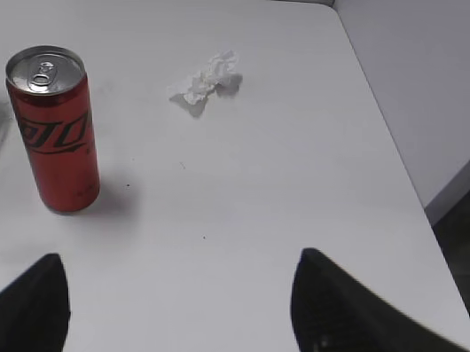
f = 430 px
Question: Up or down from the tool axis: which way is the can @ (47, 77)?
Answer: up

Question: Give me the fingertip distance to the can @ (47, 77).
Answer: 8.8in

